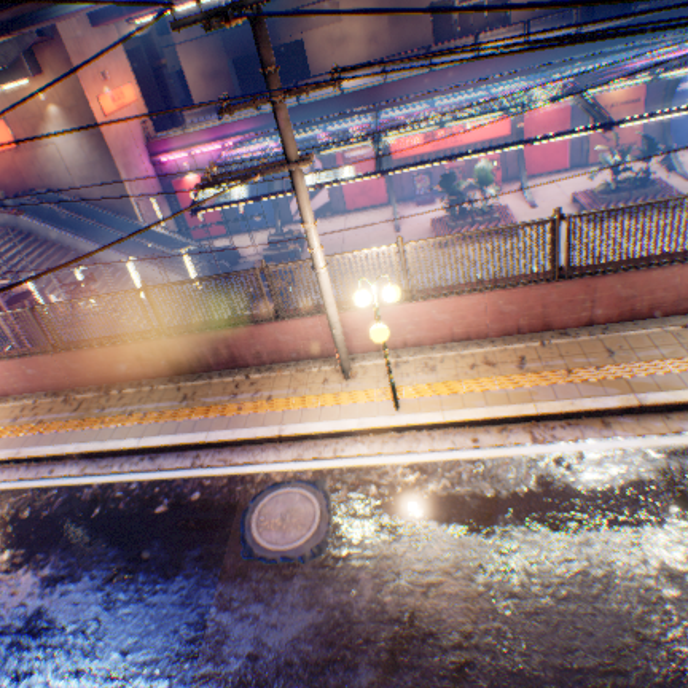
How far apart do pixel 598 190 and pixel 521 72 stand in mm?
6813

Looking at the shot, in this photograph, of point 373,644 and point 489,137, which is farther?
point 489,137

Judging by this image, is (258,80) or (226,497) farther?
(258,80)

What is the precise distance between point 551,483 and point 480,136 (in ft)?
86.1

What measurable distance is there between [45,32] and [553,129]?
2719cm

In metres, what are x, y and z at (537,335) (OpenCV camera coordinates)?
(3.41, -0.21, 9.64)

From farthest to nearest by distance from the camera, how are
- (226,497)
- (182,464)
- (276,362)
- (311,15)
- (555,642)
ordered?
(276,362) → (182,464) → (226,497) → (555,642) → (311,15)

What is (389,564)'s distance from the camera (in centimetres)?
690

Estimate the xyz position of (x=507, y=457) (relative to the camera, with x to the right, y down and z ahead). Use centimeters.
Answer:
(232, 162, 792)

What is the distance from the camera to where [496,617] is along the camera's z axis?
6.21m

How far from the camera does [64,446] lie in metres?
9.63

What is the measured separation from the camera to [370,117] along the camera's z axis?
22642mm

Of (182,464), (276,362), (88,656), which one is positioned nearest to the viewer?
(88,656)

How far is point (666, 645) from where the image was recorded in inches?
227

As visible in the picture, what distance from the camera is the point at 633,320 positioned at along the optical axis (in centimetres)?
946

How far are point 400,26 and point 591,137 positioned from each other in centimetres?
2348

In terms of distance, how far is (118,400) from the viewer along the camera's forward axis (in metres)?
10.5

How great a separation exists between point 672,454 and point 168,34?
62893mm

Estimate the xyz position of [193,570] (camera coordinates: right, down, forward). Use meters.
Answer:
(-2.16, 3.18, 7.27)

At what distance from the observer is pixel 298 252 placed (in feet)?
88.9

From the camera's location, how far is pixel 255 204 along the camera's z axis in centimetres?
3223

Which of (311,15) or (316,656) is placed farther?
(316,656)

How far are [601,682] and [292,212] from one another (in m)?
30.0
